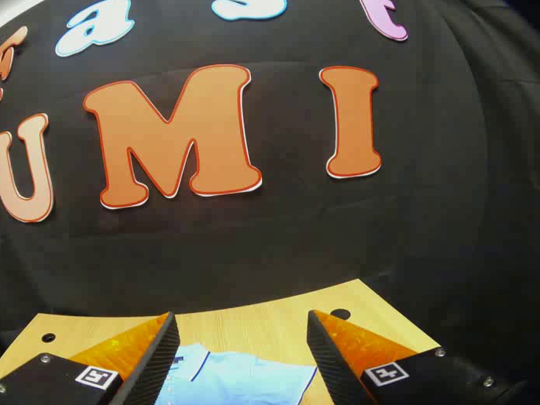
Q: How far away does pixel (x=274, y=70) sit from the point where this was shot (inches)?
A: 17.6 in.
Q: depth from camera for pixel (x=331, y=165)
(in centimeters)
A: 54.9 cm.
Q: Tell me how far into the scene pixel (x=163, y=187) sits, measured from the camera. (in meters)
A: 0.470 m.
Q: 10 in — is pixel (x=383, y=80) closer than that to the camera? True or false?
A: False.
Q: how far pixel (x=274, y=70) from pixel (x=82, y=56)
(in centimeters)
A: 42.9 cm.
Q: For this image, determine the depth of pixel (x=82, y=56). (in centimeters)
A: 33.0 cm.
